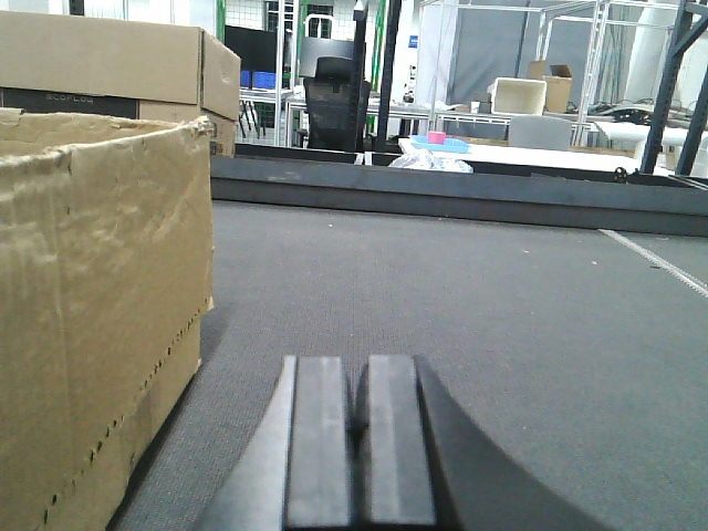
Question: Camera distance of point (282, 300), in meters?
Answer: 0.596 meters.

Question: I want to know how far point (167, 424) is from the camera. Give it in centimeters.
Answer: 37.6 centimeters.

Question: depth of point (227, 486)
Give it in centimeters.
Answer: 7.8 centimeters.

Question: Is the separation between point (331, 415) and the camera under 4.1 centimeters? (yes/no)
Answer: No.

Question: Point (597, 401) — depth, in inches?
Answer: 17.8 inches.

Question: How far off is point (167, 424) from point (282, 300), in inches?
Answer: 9.2 inches.

